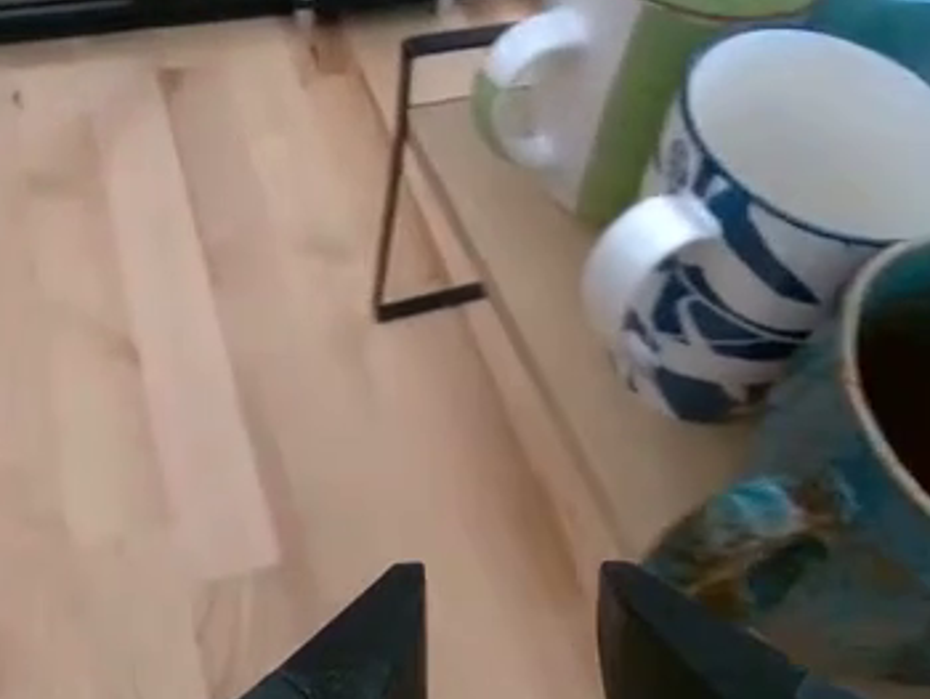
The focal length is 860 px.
Which side should the handle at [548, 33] be moved toward, right or left in this photo, to come in line with the gripper? Left
Looking at this image, if the gripper moves 10 inches forward, will the fingertips travel beyond the handle? Yep
